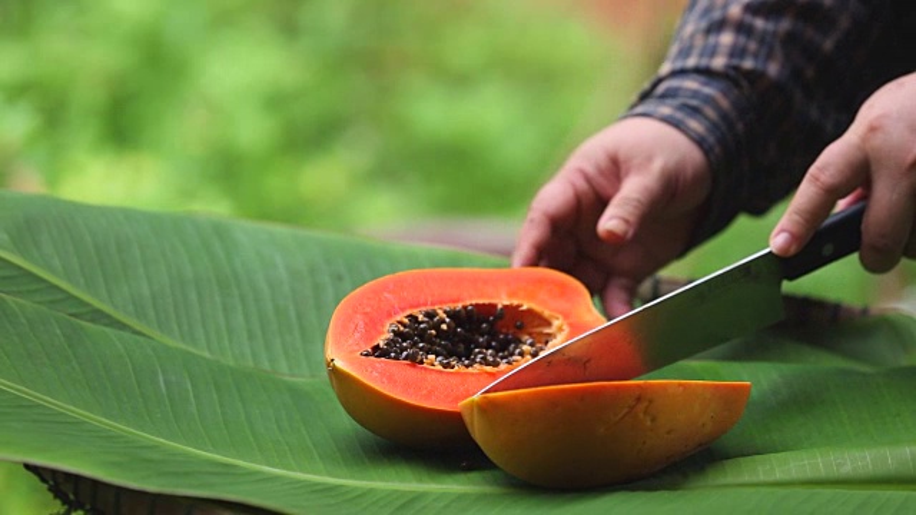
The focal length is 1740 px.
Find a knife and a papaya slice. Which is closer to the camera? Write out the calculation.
Knife: at (689, 316), depth ≈ 101.2 cm
Papaya slice: at (601, 427), depth ≈ 89.5 cm
Compare the depths: 89.5 < 101.2
Closer to the camera: papaya slice
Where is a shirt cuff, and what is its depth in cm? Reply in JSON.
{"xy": [710, 135], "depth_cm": 124.4}
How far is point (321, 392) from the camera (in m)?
1.03
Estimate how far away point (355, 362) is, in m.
0.94
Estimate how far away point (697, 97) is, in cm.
126.7
